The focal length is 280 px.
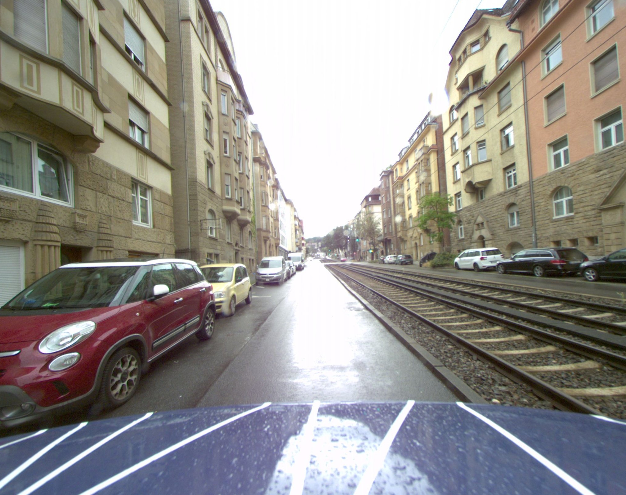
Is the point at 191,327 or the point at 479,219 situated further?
the point at 479,219

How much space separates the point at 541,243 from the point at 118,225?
25257 mm

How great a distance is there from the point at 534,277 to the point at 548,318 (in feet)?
36.7

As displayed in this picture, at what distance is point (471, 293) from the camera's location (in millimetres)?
11313

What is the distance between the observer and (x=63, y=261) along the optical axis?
8.18 metres

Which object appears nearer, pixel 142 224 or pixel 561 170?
pixel 142 224

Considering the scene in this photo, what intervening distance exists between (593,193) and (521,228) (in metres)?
6.03

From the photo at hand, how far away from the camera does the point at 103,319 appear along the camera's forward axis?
322 centimetres

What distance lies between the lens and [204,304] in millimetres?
5440

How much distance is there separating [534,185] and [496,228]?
5.26 meters

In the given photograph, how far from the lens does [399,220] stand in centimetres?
5176

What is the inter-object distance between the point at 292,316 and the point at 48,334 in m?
5.88

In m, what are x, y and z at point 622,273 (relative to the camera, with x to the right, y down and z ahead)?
(11.81, 0.99, 10.44)

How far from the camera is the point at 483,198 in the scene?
90.3 ft

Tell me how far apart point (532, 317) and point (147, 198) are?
13974 mm

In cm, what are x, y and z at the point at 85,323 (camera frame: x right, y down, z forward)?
(-257, 86, 315)

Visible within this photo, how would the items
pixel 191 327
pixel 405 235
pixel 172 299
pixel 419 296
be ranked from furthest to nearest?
pixel 405 235 → pixel 419 296 → pixel 191 327 → pixel 172 299

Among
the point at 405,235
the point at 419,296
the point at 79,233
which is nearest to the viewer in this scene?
the point at 79,233

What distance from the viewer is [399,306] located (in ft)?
30.9

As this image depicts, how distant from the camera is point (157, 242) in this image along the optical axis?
39.6 ft

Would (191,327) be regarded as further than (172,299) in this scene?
Yes

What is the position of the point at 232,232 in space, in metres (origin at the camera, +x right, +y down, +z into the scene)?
(-6.59, -1.21, 23.07)

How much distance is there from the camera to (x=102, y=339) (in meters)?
2.93
